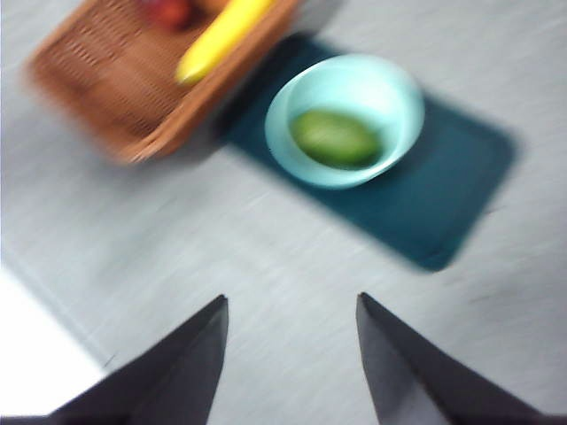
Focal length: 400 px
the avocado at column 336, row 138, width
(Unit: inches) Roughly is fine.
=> about 2 inches
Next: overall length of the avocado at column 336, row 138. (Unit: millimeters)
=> about 85 millimeters
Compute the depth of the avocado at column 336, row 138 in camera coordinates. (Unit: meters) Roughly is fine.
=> about 0.35 meters
